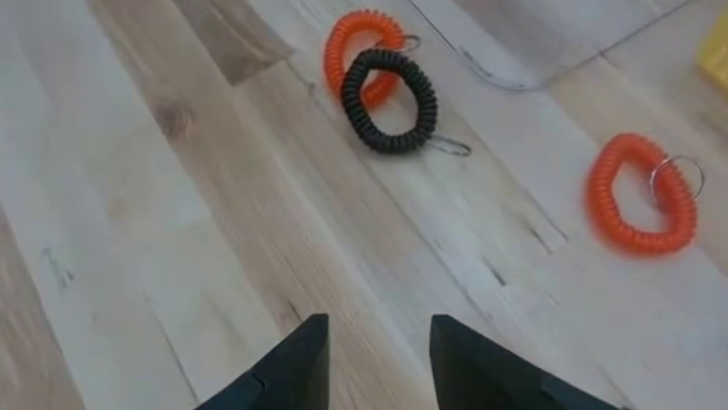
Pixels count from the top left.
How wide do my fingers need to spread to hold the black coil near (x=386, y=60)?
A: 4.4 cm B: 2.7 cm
A
